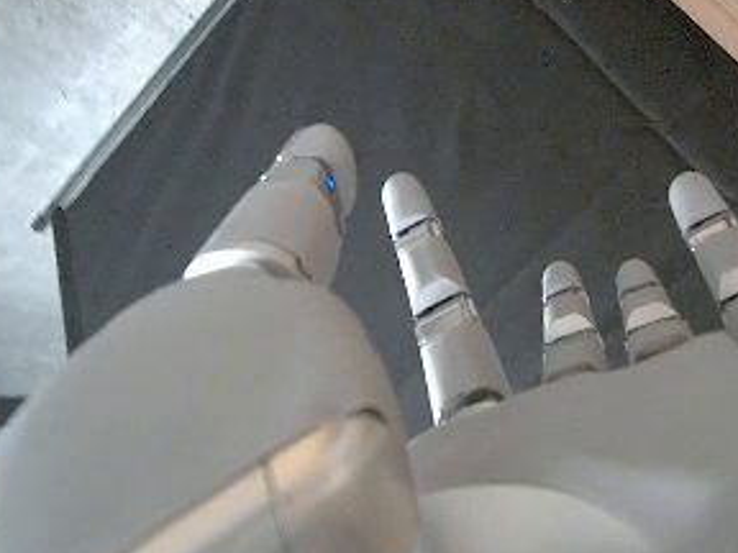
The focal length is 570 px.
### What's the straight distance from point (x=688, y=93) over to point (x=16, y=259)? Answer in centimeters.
123.7 cm

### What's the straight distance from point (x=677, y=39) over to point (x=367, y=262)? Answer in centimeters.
36.6 cm

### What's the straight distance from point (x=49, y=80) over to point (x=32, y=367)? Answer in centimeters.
73.1 cm

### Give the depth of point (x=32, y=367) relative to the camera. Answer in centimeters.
150.8 cm

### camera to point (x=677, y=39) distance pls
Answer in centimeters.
46.3 cm

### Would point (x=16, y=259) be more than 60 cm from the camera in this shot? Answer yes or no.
yes

